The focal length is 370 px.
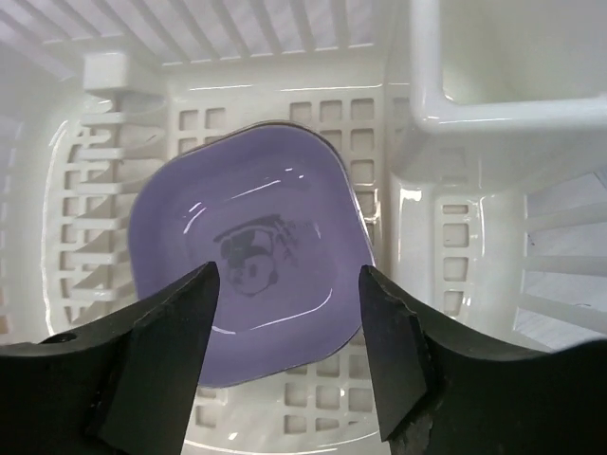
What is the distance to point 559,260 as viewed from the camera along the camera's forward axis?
178mm

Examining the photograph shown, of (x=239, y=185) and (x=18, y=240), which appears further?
(x=18, y=240)

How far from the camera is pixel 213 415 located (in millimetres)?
263

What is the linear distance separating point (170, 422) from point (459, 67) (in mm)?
229

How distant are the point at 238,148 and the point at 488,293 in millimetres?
180

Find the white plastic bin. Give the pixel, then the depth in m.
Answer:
(410, 238), 0.218 m

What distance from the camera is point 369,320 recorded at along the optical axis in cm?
13.5

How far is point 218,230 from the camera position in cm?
25.9

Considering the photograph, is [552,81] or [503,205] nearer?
[552,81]

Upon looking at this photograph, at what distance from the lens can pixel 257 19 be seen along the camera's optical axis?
0.703 ft

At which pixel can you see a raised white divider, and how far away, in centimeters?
(493, 114), 14.7 centimeters

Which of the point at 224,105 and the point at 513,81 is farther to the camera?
the point at 224,105

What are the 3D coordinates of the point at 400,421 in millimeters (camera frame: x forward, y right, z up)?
(93, 25, -48)

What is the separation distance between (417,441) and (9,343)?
30.9cm

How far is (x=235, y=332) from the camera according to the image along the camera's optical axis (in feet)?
0.82

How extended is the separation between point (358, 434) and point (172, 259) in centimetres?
17.0

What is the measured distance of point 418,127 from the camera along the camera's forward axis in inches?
6.21

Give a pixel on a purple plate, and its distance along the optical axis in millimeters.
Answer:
[248,248], 255 millimeters

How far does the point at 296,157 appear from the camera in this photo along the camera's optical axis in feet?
0.77

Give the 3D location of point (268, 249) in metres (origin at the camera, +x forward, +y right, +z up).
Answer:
(0.252, -0.024, -0.011)
